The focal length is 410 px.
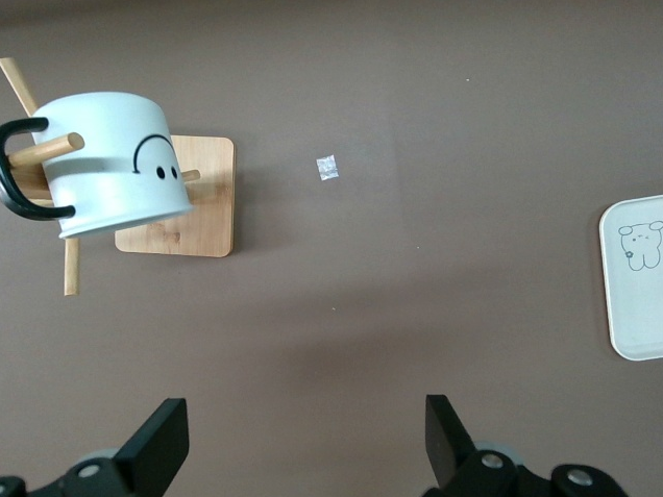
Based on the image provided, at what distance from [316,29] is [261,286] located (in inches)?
13.79

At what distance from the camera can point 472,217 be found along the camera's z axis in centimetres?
54.2

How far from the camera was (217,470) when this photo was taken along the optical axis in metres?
0.585

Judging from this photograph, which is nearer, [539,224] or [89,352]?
[539,224]

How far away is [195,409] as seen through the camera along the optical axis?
57.9cm

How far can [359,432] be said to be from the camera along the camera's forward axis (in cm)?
57.2

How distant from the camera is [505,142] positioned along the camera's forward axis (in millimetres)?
533

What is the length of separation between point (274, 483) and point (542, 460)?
0.387m

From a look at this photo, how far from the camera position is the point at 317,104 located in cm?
53.9

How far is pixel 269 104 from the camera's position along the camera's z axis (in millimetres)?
542

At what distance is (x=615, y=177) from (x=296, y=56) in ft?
1.486

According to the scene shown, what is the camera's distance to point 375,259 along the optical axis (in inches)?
21.74

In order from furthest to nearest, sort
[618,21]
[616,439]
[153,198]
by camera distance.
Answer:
[616,439], [618,21], [153,198]

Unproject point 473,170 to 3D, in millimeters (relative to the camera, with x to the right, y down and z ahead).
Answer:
(190, -104, 538)

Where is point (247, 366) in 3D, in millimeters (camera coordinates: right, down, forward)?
(-119, 167, 571)

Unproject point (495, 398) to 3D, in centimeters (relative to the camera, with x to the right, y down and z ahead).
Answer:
(23.1, 21.1, 56.0)

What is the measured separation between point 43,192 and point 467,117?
476 mm

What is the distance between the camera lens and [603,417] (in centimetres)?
55.5

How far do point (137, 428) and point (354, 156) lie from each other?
501 mm

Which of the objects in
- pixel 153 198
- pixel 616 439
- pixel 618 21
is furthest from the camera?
pixel 616 439

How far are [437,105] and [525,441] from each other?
483 millimetres
